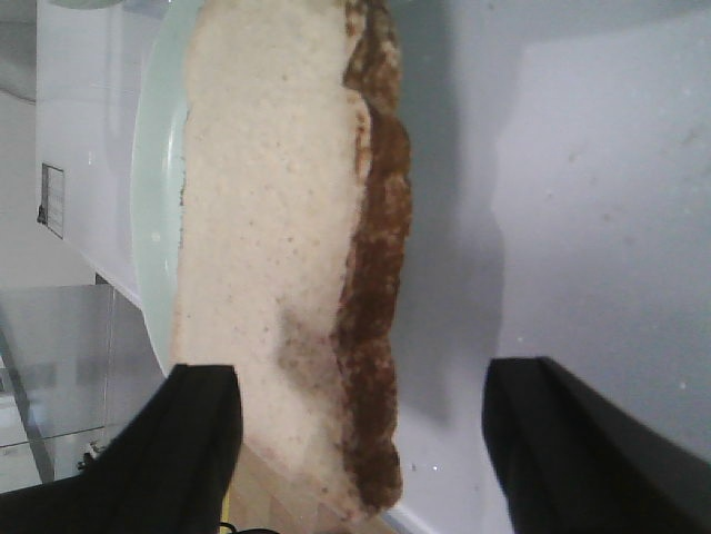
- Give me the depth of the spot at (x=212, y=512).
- The distance from the camera to the spot at (x=212, y=512) comes out to 9.8 cm.
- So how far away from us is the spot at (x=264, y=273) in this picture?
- The camera is separated from the spot at (x=264, y=273) by 15.3 cm.
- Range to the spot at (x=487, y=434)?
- From where the picture was taken, the spot at (x=487, y=434) is about 11.5 cm away.
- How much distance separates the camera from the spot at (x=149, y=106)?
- The depth of the spot at (x=149, y=106) is 28.9 cm.
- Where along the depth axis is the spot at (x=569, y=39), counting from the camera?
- The spot at (x=569, y=39) appears at a camera distance of 12.9 cm.
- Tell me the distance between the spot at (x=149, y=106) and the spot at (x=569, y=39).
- The 3D distance between the spot at (x=149, y=106) and the spot at (x=569, y=39) comes to 22.6 cm.
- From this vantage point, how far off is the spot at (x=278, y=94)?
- The spot at (x=278, y=94) appears at a camera distance of 14.6 cm.
